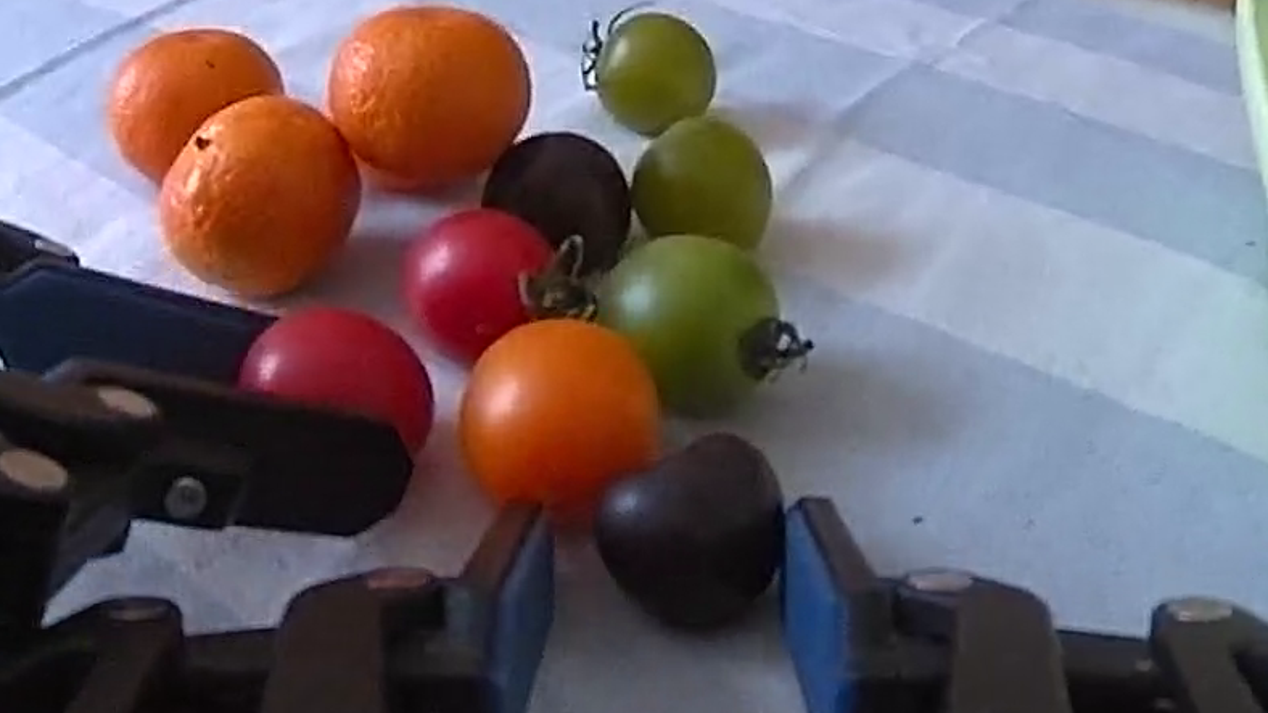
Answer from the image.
1. If your eyes travel up the frame, which of the orange tomato near [559, 414] or the dark purple tomato near [689, 527] is the final one they meet?
the orange tomato
2. With pixel rows counted downward from the top edge, which has the smaller row number, the orange tomato near [559, 414] or the dark purple tomato near [689, 527]?
the orange tomato
